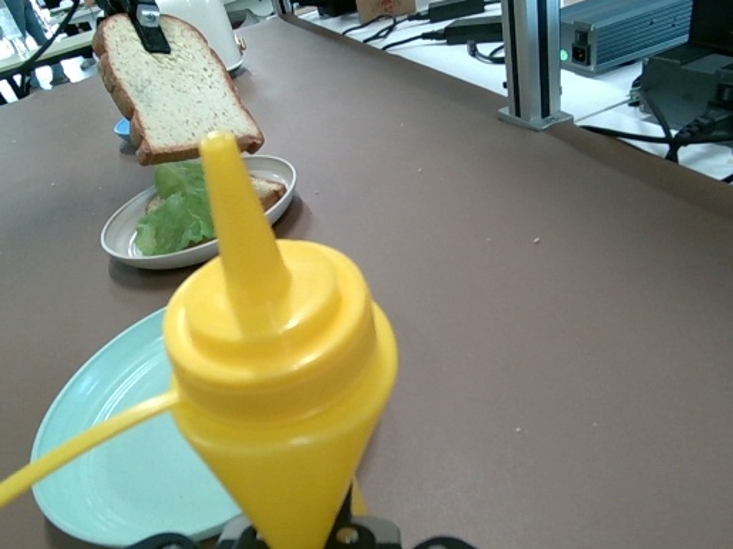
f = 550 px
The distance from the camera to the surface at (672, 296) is 0.328 m.
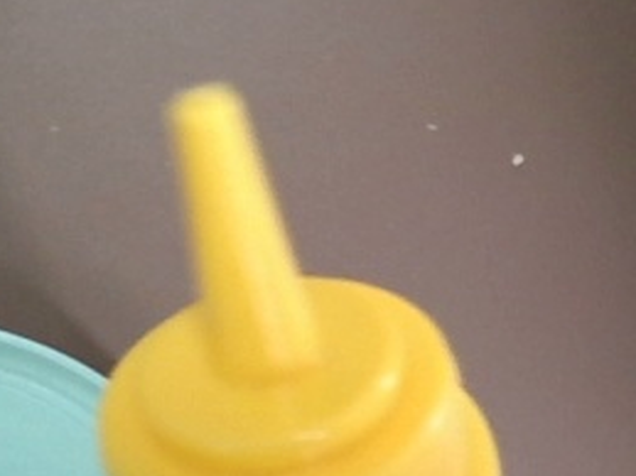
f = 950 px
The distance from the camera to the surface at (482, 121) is 0.348 m.
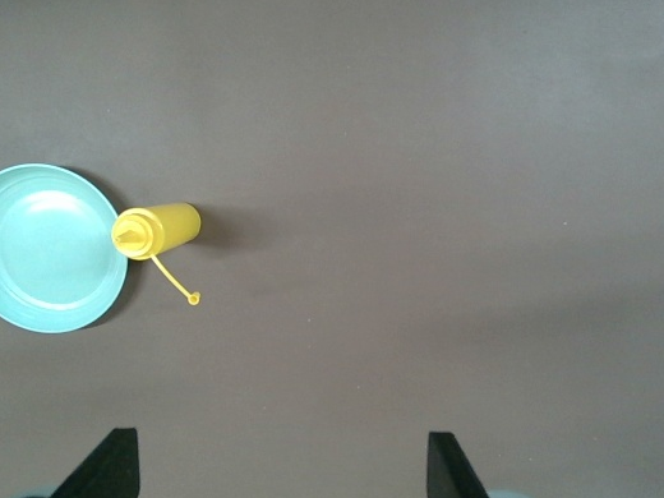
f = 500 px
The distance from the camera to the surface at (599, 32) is 0.552 m.
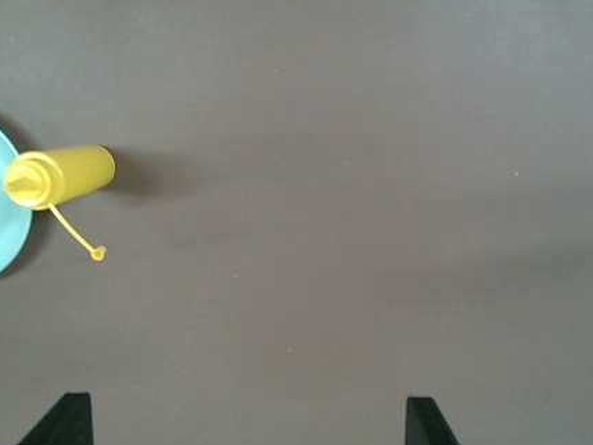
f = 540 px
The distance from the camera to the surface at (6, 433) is 0.631 m.
